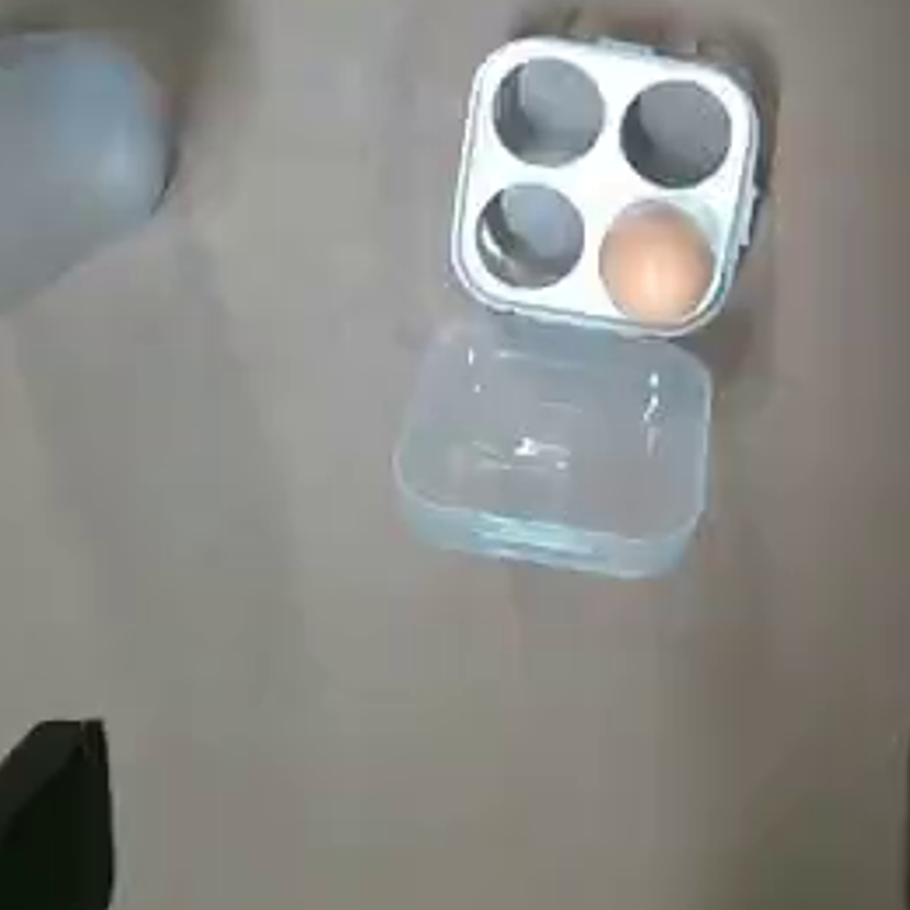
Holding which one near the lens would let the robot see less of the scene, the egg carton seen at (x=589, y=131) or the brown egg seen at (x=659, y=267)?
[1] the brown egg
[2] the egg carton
2

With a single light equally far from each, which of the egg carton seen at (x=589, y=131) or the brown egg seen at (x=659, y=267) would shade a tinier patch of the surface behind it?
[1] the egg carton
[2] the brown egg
2

